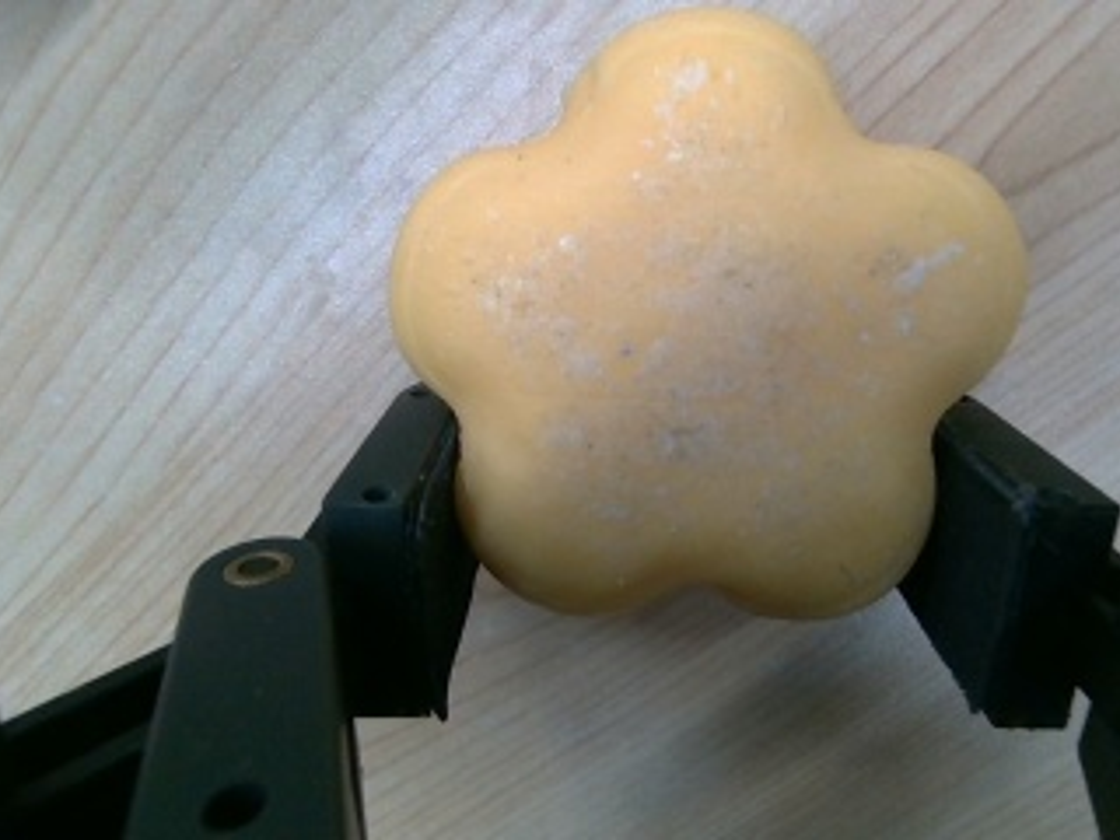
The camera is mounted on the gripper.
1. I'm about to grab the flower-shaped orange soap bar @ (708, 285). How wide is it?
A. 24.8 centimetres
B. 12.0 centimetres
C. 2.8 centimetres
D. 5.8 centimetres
D
